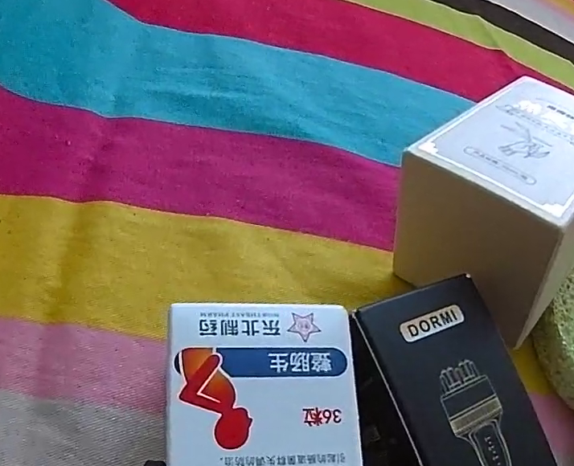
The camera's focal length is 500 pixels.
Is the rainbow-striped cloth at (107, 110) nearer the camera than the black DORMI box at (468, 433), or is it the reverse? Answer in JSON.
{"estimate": "black DORMI box"}

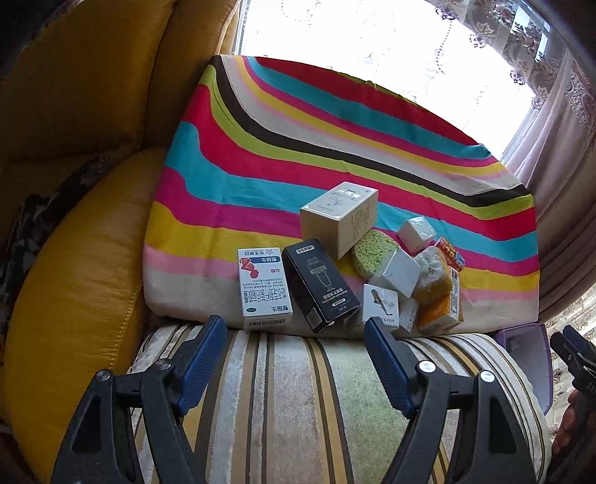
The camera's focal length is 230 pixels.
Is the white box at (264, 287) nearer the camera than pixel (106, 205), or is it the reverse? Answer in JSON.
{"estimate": "white box at (264, 287)"}

